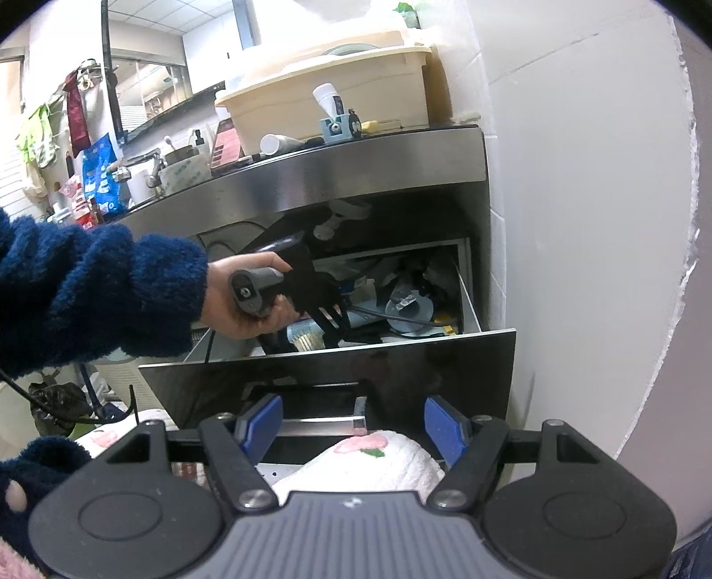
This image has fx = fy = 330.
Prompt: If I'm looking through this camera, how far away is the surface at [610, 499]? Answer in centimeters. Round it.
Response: 5 centimeters

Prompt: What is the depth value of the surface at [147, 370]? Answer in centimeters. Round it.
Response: 37 centimeters

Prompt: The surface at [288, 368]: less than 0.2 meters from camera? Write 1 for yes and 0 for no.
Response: 0

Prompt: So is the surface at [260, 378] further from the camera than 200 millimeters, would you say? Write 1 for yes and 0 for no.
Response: 1

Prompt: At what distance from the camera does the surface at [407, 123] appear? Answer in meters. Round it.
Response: 0.41 meters

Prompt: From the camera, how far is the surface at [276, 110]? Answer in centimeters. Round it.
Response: 42 centimeters

